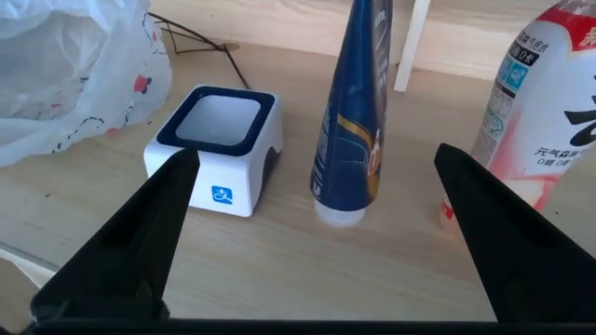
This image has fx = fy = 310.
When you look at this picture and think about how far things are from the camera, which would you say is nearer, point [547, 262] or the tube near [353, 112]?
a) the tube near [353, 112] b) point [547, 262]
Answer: b)
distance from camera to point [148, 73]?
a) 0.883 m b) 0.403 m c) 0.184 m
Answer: b)
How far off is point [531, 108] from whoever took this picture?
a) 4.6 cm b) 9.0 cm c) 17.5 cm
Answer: c)
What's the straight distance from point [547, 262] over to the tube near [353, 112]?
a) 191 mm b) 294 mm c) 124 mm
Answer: c)
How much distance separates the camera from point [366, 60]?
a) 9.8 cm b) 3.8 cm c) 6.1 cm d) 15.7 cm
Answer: d)
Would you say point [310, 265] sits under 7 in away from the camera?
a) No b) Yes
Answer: a)
